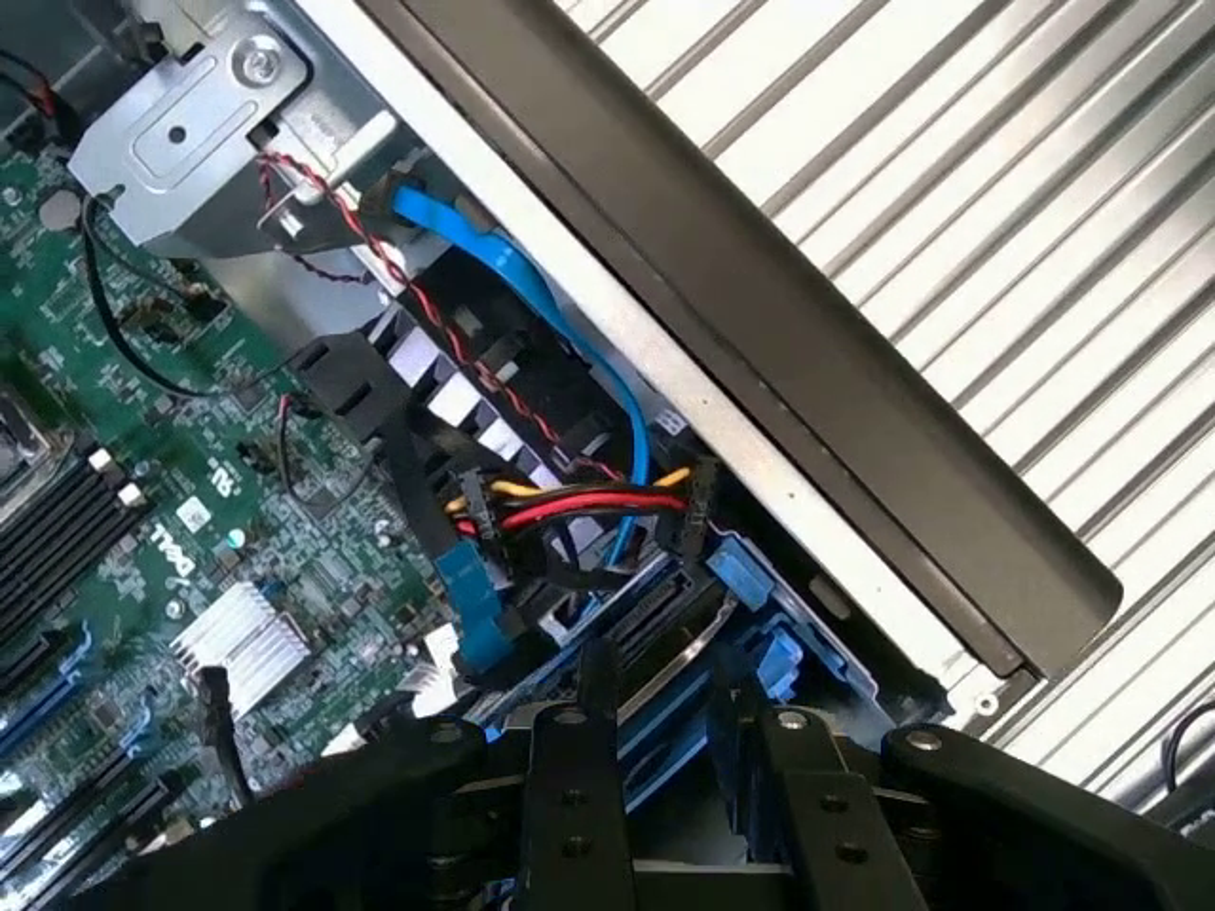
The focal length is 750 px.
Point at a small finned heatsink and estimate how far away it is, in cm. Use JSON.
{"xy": [243, 636], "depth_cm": 31.6}
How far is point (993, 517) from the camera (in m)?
0.17
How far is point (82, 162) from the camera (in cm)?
25.4
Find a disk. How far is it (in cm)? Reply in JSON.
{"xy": [667, 632], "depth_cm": 18.5}
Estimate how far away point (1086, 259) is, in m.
0.34
